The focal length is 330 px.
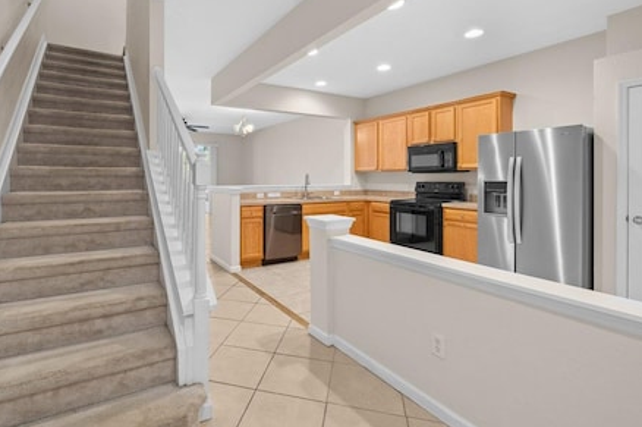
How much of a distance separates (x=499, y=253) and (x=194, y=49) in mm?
3683

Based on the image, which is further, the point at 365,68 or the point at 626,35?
the point at 365,68

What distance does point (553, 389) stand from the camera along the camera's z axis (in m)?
1.48

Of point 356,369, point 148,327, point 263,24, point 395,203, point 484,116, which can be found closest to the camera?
point 148,327

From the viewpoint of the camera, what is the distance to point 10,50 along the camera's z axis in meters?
1.57

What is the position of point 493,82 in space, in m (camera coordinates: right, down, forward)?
(2.03, -1.62, 4.22)

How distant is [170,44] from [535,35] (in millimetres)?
3605

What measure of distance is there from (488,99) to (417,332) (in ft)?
10.4

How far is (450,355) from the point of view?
1.81 metres

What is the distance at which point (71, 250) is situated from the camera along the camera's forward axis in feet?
6.15

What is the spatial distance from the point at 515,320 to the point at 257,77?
282 centimetres

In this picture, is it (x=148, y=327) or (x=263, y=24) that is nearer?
(x=148, y=327)

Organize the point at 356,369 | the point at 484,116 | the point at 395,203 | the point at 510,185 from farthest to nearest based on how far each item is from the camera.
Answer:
1. the point at 395,203
2. the point at 484,116
3. the point at 510,185
4. the point at 356,369

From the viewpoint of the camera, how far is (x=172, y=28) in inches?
106

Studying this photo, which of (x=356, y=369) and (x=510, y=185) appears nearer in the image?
(x=356, y=369)

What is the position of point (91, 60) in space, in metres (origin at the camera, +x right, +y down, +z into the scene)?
(-2.86, -1.89, 3.55)

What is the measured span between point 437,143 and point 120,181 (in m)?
3.80

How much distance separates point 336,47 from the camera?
3.37 meters

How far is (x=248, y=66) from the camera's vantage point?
326 centimetres

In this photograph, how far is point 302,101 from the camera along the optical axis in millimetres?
4992

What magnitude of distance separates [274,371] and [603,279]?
274cm

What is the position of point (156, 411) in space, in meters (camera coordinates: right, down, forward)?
(-0.73, 0.85, 1.45)

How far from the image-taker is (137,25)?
9.69 feet
